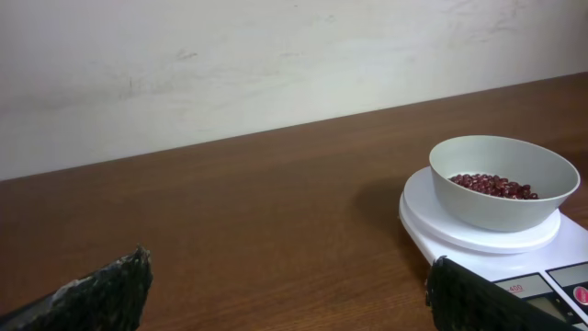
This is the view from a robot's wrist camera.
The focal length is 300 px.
Operator: Forward gap along the approach axis between gripper tips and the bowl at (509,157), in millimetres? Reply in plain English.
Robot: Estimated 223 mm.
Operator: Looking down from my wrist, is the bowl off to my left? Return a boolean.
Robot: False
Operator: By how much should the gripper move forward to bring its tips level with the scale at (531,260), in millimetres? Reply in plain English.
Robot: Around 127 mm to go.
